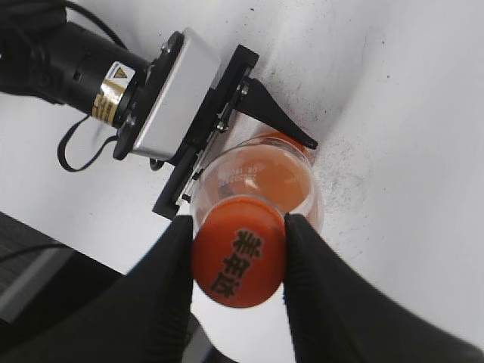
Is 70 millimetres more than the distance from the fingertips to the bottle at pixel (261, 181)? Answer yes or no. Yes
Give the up/down error between the gripper's forward axis and the cap at pixel (239, 243), measured in the wrist camera view. [millimetres] Tell me briefly. Shift 10 millimetres up to line up.
Give me the range from the camera to the cap at pixel (239, 243). [millimetres] Tell me briefly. It's roughly 104 millimetres from the lens.
